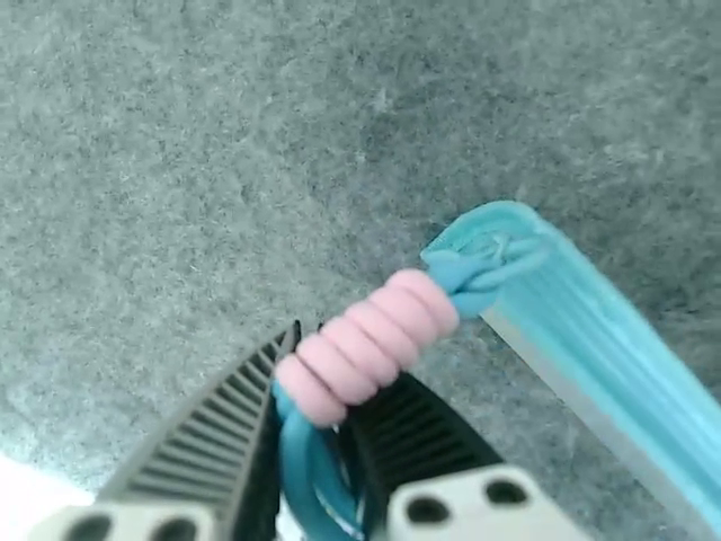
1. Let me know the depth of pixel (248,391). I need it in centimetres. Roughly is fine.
10
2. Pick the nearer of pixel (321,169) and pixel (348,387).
pixel (348,387)
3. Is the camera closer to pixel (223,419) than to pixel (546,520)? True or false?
false
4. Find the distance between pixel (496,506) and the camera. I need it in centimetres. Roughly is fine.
7
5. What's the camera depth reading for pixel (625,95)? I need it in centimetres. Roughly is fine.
21
